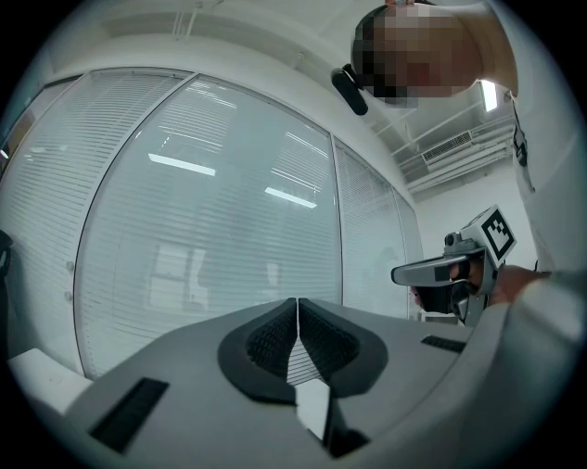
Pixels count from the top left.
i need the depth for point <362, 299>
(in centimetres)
70.4 centimetres
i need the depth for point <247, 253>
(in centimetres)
45.7 centimetres
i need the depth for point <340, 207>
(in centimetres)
76.5 centimetres
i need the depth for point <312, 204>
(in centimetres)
66.0 centimetres
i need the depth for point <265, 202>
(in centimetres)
53.3 centimetres
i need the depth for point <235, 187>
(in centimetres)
48.0 centimetres
